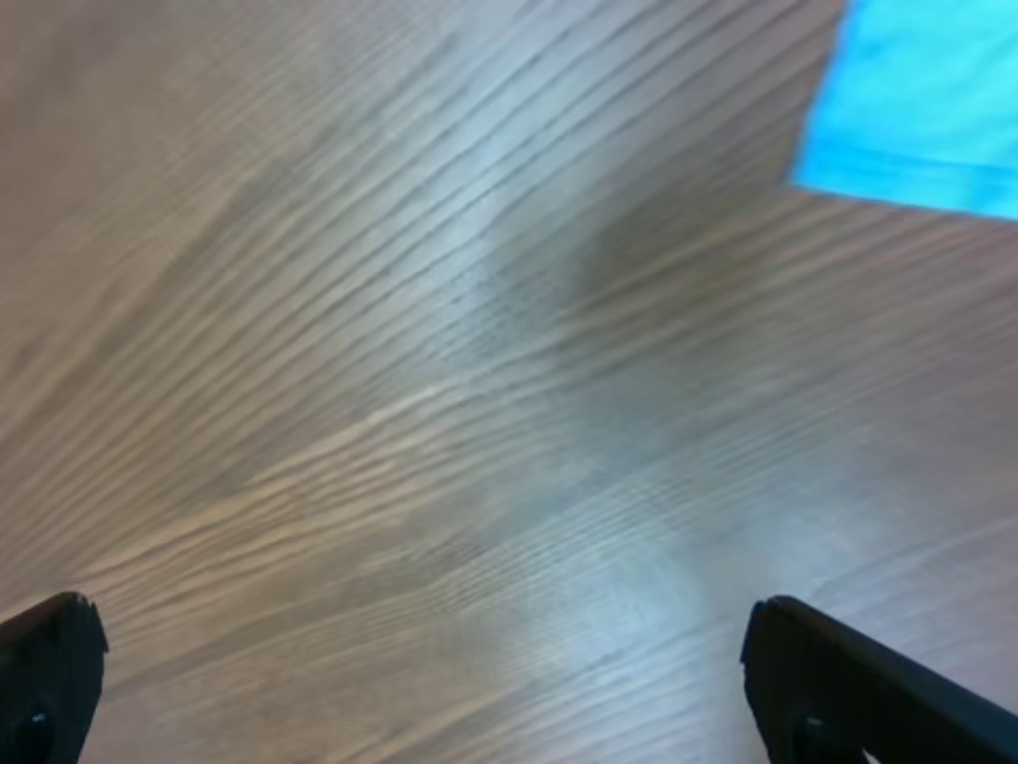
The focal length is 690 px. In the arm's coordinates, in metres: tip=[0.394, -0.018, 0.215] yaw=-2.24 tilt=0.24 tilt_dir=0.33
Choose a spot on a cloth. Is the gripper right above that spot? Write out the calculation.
Cloth: pixel (959, 119)
Spot straight below the gripper: (525, 313)
Error right in the image ≈ 0.152 m
Error up in the image ≈ 0.079 m
Image right, in the arm's axes = (cos(yaw), sin(yaw)) = (cos(-2.24), sin(-2.24)) = (-0.620, -0.784)
Image up, in the arm's axes = (-sin(yaw), cos(yaw)) = (0.784, -0.620)
Move = error right × image right + error up × image up = 0.152 × (-0.620, -0.784) + 0.079 × (0.784, -0.620) = (-0.032, -0.168) m
New position = tip + move = (0.394, -0.018) + (-0.032, -0.168) = (0.362, -0.186) m
Length of the move = √((-0.032)² + (-0.168)²) = 0.171 m
Lined up (within 0.02 m)? 0.171 ≥ 0.02, so no
